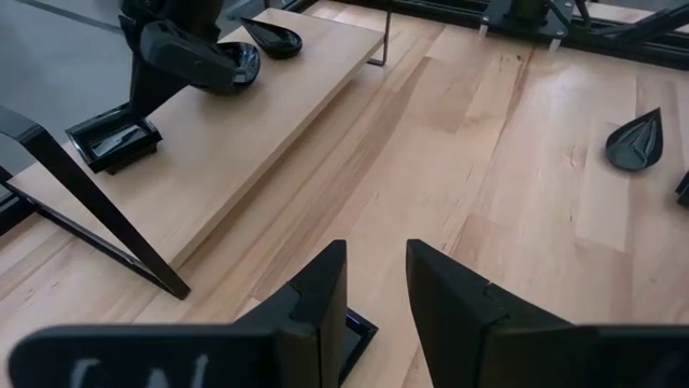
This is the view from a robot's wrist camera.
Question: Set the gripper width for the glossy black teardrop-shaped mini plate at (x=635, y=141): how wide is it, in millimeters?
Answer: 65

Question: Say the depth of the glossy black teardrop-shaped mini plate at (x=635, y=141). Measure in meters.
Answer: 0.372

